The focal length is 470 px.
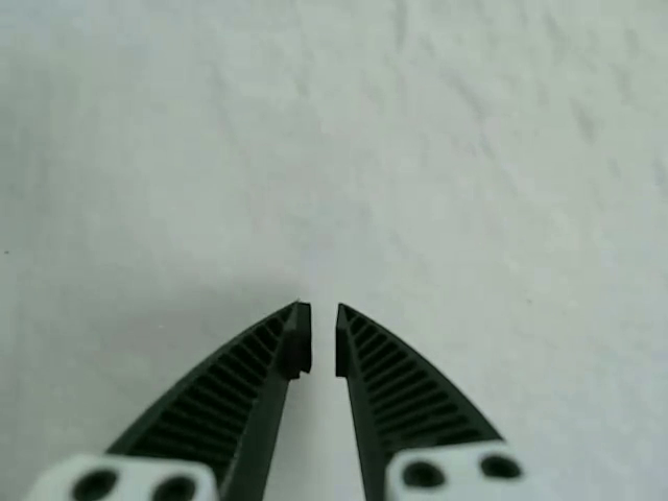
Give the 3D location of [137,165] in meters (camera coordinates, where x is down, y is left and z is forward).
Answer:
(-0.027, 0.062, 0.149)

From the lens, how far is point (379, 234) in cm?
14.4

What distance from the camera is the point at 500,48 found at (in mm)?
152

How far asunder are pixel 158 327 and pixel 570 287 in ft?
0.405

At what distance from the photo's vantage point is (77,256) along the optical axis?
0.478ft

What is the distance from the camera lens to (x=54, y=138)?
0.497 ft

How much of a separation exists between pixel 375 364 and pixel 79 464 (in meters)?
0.057

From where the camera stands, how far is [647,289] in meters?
0.140

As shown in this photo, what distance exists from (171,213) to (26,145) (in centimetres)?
5.3

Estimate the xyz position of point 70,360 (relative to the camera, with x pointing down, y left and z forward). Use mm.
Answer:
(33, 79, 141)

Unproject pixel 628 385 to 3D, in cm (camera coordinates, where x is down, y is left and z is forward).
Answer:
(3.9, -8.5, 13.6)

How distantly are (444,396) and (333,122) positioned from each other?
0.092 metres

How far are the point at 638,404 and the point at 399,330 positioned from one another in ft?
0.233

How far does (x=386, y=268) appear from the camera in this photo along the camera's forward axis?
14.2cm

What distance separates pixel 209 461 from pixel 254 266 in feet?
0.237

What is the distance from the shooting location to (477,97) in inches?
5.89

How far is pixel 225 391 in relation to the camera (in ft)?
0.307

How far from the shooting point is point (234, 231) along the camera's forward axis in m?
0.145
